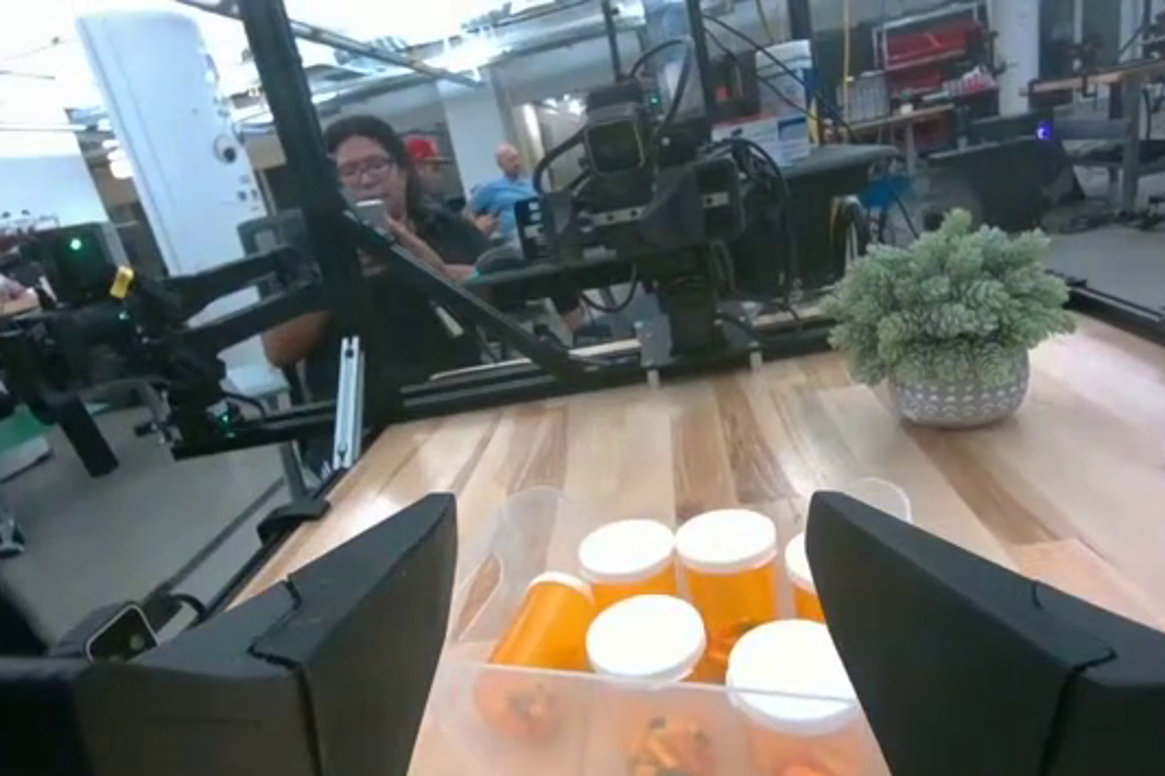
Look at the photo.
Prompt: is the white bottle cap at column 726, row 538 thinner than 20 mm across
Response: nope

